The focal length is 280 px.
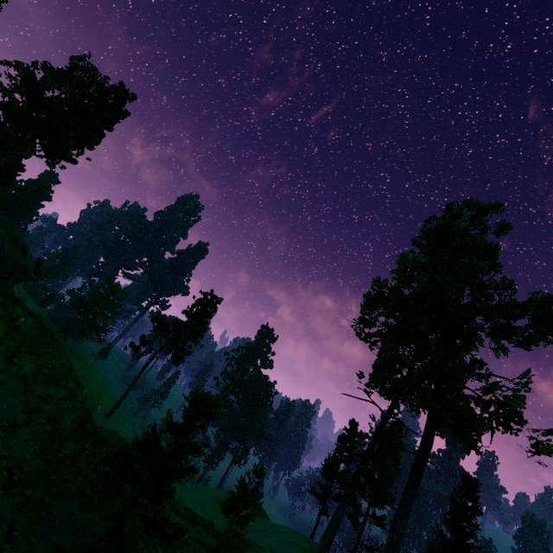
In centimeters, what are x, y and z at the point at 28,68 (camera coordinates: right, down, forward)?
(-3808, -3196, 4253)

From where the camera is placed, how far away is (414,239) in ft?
98.6

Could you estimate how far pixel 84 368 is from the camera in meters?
45.8

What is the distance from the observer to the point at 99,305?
55312 mm

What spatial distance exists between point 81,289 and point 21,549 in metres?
81.3

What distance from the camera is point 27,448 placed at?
41.3 ft

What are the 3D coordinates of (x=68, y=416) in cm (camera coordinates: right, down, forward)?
(-1198, 805, 1595)

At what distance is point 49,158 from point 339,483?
60428 millimetres

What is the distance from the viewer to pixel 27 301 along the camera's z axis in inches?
1367

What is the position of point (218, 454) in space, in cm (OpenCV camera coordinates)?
(-1636, 5005, 7756)

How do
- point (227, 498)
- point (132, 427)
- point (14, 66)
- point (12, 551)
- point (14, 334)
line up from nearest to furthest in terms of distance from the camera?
point (12, 551) → point (14, 334) → point (227, 498) → point (14, 66) → point (132, 427)

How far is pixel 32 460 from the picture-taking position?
40.7 ft

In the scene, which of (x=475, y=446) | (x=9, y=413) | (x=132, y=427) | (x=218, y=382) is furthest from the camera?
(x=218, y=382)

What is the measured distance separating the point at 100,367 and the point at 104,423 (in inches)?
2089

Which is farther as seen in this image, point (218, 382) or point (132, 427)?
point (218, 382)

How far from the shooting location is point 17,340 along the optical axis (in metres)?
14.3

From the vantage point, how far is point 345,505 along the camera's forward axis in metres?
19.8

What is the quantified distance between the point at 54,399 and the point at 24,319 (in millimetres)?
4812

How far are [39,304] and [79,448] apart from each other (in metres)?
68.3

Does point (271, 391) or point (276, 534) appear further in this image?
point (271, 391)

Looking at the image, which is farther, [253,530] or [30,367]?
[253,530]

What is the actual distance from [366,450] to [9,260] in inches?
1023

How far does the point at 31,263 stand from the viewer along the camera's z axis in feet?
51.4
